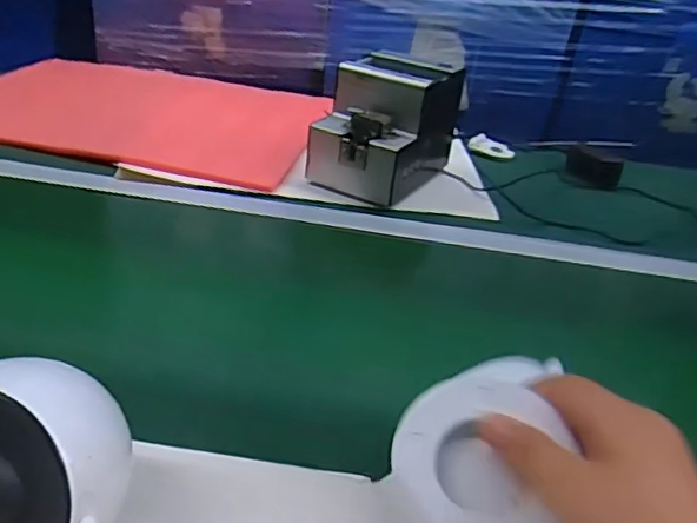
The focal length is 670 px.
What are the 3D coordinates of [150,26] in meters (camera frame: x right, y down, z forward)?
(-0.363, -0.430, 1.198)

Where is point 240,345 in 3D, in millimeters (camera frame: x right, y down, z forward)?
(-242, 189, 1481)

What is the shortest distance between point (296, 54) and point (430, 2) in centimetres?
24.4

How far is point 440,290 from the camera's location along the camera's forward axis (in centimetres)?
127.7

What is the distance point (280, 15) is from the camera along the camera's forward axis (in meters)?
1.143

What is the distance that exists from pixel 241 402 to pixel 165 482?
44.04 inches

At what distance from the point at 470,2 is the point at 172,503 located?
3.201ft

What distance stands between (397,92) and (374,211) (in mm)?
149

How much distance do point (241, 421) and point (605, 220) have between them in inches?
37.01

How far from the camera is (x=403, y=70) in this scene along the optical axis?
86.1cm

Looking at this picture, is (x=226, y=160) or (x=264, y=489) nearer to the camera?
(x=264, y=489)

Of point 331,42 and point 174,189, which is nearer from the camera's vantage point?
point 174,189

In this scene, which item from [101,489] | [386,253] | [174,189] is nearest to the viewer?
[101,489]

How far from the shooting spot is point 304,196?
2.741 feet

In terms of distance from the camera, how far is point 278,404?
58.19 inches

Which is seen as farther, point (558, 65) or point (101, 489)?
point (558, 65)

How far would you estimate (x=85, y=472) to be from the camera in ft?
1.008

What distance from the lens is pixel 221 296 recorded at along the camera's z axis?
4.786 feet

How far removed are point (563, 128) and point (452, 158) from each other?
34.4cm

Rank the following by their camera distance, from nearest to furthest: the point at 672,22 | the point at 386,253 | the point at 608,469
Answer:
the point at 608,469, the point at 672,22, the point at 386,253

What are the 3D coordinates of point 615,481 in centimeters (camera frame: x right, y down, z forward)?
(11.2, 9.2, 28.7)

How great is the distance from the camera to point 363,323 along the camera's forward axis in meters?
1.372

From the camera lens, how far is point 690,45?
1.122m
